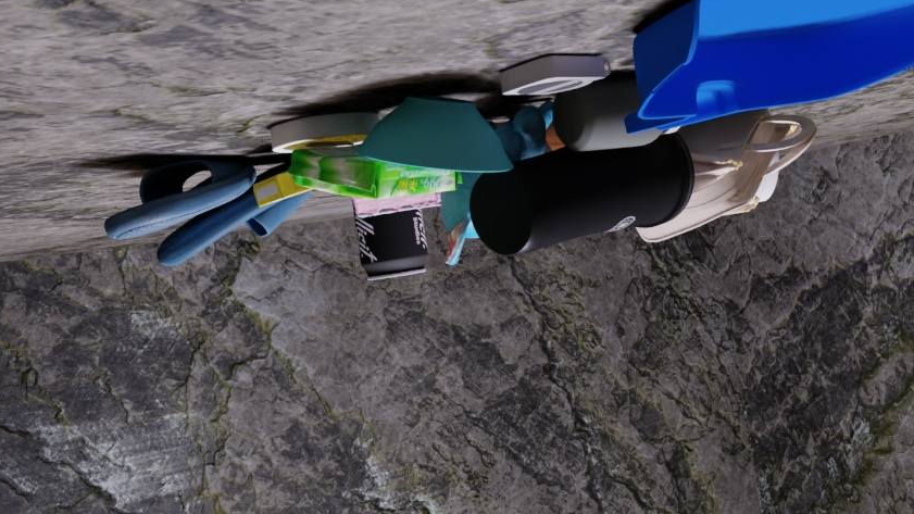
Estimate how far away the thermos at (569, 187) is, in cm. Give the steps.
Edge pixels: (472, 215), (694, 171)
Physical size across the view ~ 19.8 cm
Size in the image = sqrt((694 - 472)**2 + (215 - 171)**2) = 226 px
Focal length ~ 1000 px
Distance from the camera = focal length * physical size / size in the image = 1000 * 19.8 / 226 = 87.6 cm
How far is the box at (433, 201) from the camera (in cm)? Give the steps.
Edge pixels: (357, 215), (563, 145)
Physical size across the view ~ 24.0 cm
Size in the image = sqrt((563 - 357)**2 + (215 - 145)**2) = 218 px
Distance from the camera = focal length * physical size / size in the image = 1000 * 24.0 / 218 = 110.1 cm
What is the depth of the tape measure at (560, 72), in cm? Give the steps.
Edge pixels: (500, 86), (607, 60)
Physical size across the view ~ 8.1 cm
Size in the image = sqrt((607 - 500)**2 + (86 - 60)**2) = 110 px
Distance from the camera = focal length * physical size / size in the image = 1000 * 8.1 / 110 = 73.6 cm
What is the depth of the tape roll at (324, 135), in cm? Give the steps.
Edge pixels: (270, 135), (377, 123)
Physical size across the view ~ 9.2 cm
Size in the image = sqrt((377 - 270)**2 + (135 - 123)**2) = 108 px
Distance from the camera = focal length * physical size / size in the image = 1000 * 9.2 / 108 = 85.2 cm
